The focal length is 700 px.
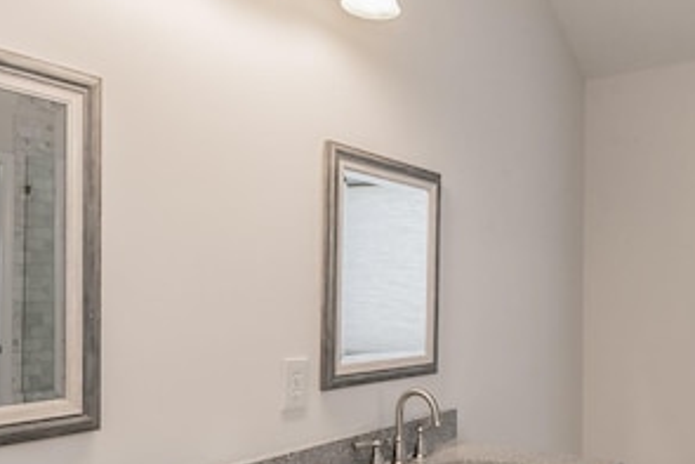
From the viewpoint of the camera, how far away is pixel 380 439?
5.87 ft

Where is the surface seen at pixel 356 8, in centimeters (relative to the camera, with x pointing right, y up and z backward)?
(3, 50, -168)

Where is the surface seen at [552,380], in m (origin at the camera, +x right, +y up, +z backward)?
(0.83, -0.60, -2.70)

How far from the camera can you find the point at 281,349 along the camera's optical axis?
158cm

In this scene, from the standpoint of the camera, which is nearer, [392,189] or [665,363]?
[392,189]

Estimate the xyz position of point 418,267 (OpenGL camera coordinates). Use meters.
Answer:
(0.21, -0.11, -1.99)

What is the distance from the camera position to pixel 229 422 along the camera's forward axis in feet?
4.76

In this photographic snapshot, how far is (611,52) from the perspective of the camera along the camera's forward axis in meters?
2.93

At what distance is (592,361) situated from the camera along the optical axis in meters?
2.98

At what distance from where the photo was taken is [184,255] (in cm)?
140

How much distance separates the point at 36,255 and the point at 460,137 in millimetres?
1399

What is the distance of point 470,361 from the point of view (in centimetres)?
221

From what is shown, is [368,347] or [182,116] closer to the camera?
[182,116]

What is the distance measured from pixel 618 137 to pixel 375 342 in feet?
5.78

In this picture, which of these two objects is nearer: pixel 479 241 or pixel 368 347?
pixel 368 347

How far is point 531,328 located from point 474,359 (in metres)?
0.45

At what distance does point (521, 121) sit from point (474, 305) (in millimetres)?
764

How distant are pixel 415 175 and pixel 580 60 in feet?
4.72

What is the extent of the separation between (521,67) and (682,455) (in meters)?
1.71

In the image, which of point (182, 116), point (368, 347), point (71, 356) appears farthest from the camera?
point (368, 347)

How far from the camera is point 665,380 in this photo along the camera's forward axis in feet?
9.06

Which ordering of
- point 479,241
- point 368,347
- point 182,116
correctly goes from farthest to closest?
point 479,241, point 368,347, point 182,116

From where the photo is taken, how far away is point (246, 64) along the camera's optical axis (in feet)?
5.12
